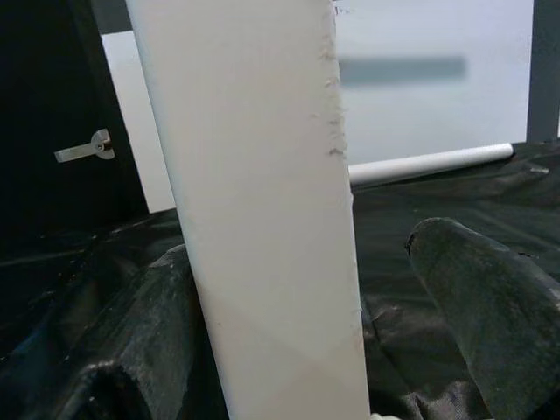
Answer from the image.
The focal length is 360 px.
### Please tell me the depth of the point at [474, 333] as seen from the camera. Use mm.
74

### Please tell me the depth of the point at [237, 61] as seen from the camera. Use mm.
67

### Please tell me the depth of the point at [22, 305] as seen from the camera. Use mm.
314

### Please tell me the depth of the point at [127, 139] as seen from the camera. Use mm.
665

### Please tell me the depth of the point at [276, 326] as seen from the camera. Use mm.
77

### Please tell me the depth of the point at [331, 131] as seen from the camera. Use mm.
69

